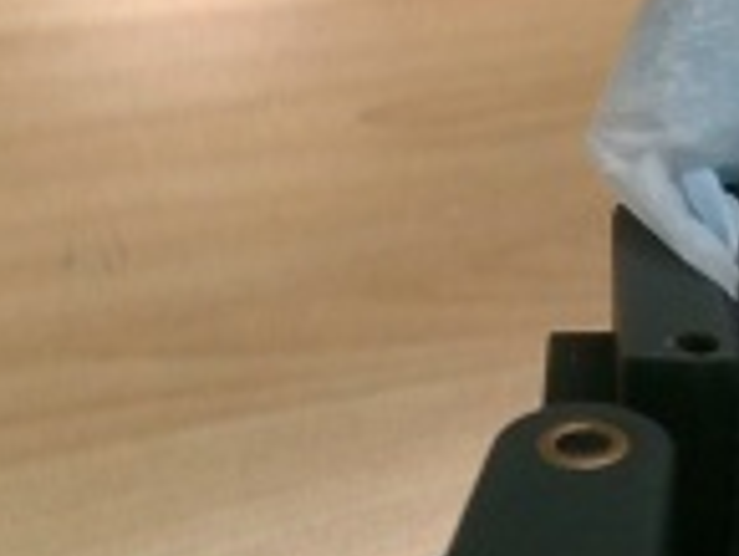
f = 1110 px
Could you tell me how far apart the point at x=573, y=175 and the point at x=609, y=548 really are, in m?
0.250 metres

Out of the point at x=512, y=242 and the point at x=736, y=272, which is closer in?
the point at x=736, y=272

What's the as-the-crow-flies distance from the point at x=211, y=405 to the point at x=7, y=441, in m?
0.038 metres

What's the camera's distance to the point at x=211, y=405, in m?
0.248 metres

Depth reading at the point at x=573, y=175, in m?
0.306 metres

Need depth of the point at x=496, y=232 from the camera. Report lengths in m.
0.290 metres

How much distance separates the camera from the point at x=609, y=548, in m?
0.064 metres

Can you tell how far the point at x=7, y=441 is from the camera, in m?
0.239 metres

